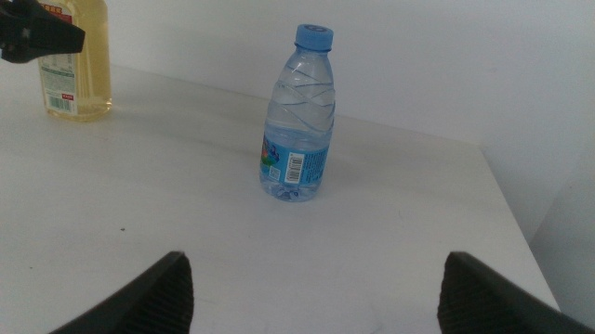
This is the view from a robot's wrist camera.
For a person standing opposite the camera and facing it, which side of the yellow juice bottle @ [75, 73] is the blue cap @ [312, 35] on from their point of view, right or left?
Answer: Left
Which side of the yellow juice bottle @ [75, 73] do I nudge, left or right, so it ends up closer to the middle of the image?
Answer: Left
